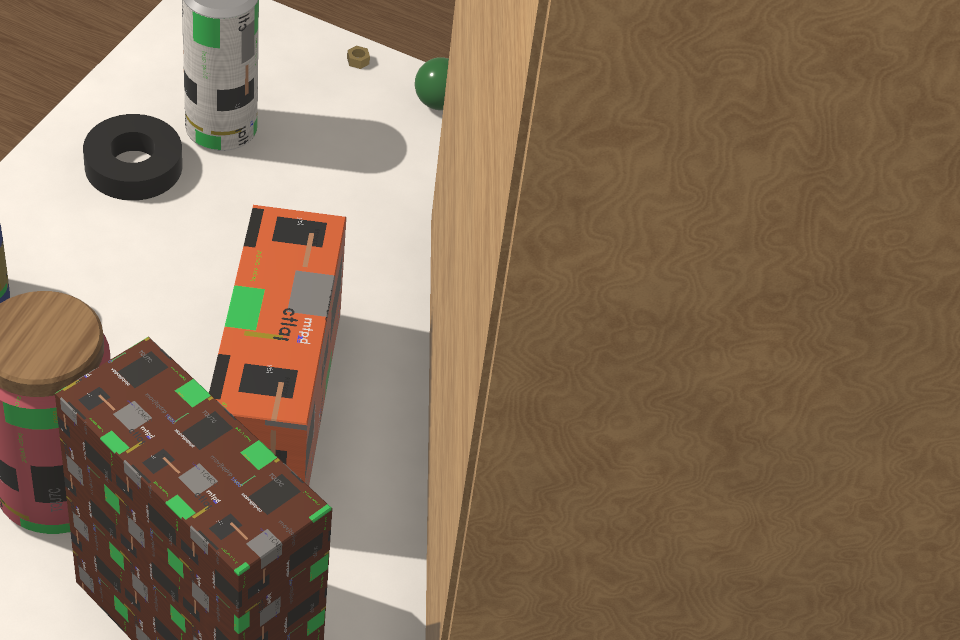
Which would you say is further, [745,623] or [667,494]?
[745,623]

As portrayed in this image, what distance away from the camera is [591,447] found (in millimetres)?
868

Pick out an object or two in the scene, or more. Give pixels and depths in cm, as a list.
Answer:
- nut [356,54]: 148.0 cm

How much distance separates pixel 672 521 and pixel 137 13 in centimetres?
169.9

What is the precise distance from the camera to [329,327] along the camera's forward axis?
120.6 centimetres

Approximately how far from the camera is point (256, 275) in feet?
3.909

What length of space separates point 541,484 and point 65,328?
33.5 cm

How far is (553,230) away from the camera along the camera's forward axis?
2.494ft

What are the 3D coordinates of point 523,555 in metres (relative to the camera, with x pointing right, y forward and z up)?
(0.021, 0.933, -0.116)

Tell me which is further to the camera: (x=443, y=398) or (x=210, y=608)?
(x=443, y=398)

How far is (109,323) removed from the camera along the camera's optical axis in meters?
1.281

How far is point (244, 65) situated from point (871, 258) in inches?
26.47

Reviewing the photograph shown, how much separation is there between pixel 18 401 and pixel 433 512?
9.90 inches

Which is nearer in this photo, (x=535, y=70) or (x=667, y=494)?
(x=535, y=70)

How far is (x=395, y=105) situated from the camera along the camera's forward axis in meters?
1.450

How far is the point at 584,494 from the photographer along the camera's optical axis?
895mm

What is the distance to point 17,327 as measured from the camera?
1079 millimetres

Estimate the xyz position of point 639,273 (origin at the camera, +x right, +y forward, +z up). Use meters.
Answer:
(0.065, 0.780, 0.019)
